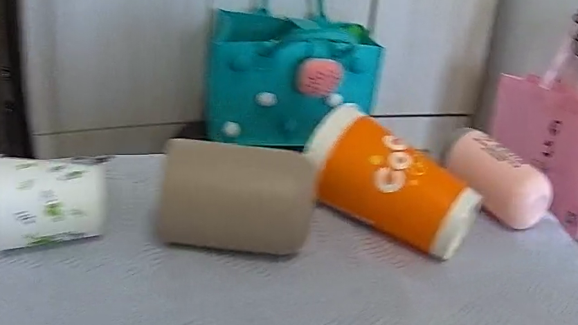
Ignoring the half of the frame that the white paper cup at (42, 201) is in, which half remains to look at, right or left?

right

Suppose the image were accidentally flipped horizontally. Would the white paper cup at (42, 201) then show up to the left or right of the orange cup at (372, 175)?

right

